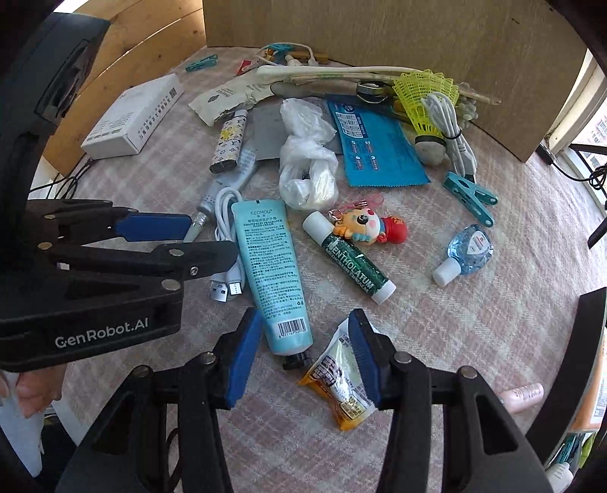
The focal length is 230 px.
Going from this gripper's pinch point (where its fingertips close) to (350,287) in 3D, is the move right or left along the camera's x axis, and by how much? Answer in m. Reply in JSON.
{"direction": "right", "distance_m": 0.028}

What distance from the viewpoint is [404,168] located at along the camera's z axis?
0.534 ft

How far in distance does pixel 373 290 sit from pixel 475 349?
0.095 metres

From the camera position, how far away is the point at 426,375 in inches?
2.48

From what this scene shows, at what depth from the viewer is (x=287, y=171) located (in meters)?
0.147

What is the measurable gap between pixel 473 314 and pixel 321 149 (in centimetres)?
15.6

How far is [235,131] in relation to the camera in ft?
0.571

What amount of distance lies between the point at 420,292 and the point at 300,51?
311 mm

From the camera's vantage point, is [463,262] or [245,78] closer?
[463,262]

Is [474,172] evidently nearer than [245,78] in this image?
Yes

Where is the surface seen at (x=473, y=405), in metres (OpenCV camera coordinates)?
(0.053, 0.048, 0.047)

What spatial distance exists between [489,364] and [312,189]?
181 mm

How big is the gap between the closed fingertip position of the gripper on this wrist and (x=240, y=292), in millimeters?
42

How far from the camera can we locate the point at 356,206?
14.8 cm

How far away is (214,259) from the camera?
113 millimetres

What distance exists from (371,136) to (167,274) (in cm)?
18.2

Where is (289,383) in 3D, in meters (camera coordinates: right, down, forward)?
(-0.009, 0.081, 0.129)

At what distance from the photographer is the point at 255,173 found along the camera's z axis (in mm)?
176

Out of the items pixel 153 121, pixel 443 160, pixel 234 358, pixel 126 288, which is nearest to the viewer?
pixel 126 288

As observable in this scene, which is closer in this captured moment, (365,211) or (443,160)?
(365,211)

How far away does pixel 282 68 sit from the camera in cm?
19.3

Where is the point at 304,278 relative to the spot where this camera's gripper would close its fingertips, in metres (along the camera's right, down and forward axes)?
(-0.001, -0.020, 0.020)

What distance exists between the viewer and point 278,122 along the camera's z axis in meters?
0.179

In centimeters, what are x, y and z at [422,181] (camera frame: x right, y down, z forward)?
(9.1, -5.5, 15.7)

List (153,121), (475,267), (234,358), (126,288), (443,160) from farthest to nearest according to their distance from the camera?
(153,121) → (443,160) → (475,267) → (234,358) → (126,288)

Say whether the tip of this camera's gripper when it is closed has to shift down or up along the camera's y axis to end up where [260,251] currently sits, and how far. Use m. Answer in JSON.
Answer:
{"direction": "up", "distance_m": 0.037}

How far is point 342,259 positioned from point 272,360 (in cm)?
7.6
